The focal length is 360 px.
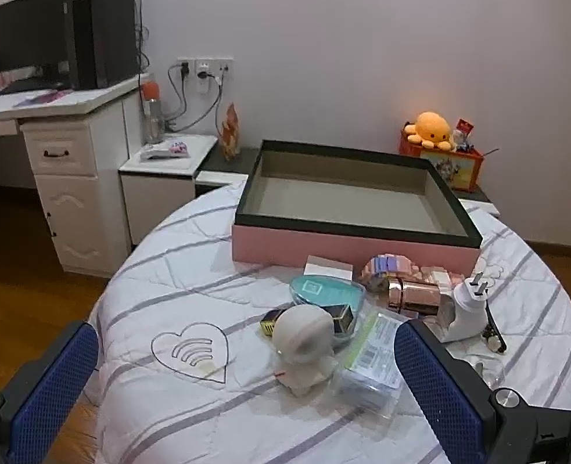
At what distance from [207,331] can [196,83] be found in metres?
1.34

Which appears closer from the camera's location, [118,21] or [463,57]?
[118,21]

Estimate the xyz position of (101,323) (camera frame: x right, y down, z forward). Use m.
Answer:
(-0.177, 0.092, 0.309)

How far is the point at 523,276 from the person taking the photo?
1.306ft

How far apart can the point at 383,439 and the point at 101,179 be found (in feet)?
3.87

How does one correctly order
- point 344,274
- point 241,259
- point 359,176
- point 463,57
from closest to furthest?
1. point 344,274
2. point 241,259
3. point 359,176
4. point 463,57

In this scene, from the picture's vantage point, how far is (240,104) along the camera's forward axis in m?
1.45

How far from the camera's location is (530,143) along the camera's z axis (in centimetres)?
143.1

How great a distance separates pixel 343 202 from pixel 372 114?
3.503ft

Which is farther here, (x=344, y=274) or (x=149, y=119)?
(x=149, y=119)

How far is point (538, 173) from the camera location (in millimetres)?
1509

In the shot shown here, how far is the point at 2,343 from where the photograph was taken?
0.96m

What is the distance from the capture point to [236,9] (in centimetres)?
122.5

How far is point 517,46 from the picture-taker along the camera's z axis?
119.5cm

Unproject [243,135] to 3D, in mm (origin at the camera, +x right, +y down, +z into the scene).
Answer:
(-180, -422, 1513)

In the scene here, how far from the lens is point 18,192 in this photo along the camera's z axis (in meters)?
1.77

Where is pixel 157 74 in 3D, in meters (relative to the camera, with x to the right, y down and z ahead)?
(-0.540, -0.686, 1.372)

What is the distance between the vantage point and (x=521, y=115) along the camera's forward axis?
1365 mm

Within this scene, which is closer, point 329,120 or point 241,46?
point 241,46

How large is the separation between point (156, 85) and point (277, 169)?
3.394 ft

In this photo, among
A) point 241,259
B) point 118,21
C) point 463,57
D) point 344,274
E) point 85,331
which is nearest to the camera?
point 85,331

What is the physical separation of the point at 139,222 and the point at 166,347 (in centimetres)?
117.4

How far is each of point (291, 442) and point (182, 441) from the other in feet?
0.25
